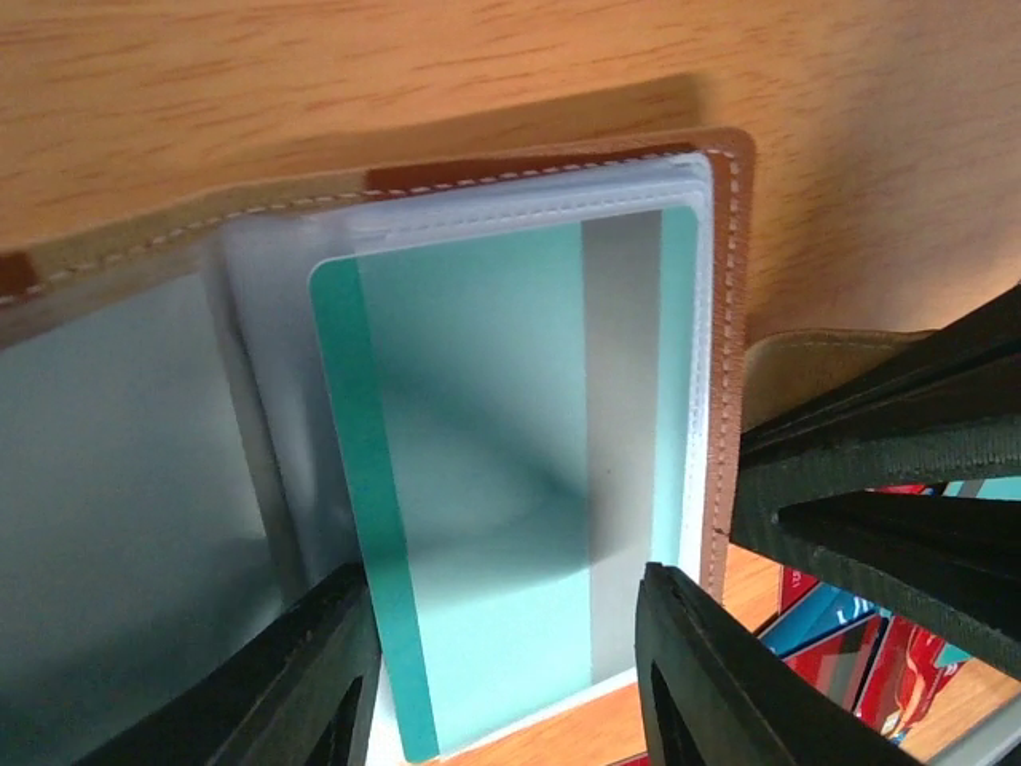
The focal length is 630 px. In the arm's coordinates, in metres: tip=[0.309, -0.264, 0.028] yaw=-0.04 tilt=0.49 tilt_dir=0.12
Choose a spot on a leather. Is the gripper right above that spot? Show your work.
Leather: at (66, 278)
Spot straight below the gripper: (494, 579)
Gap right in the image: about -0.048 m
Gap up in the image: about 0.051 m
Image right, in the arm's axes = (cos(yaw), sin(yaw)) = (cos(-0.04), sin(-0.04)) = (0.999, -0.040)
Image up, in the arm's axes = (-sin(yaw), cos(yaw)) = (0.040, 0.999)
Move = gap right * image right + gap up * image up = -0.048 * (0.999, -0.040) + 0.051 * (0.040, 0.999) = (-0.046, 0.053) m
Goal = tip + move = (0.309, -0.264) + (-0.046, 0.053) = (0.263, -0.211) m
Distance to move = sqrt((-0.046)^2 + 0.053^2) = 0.070 m
Lined up (within 0.02 m)? 0.070 >= 0.02, so no
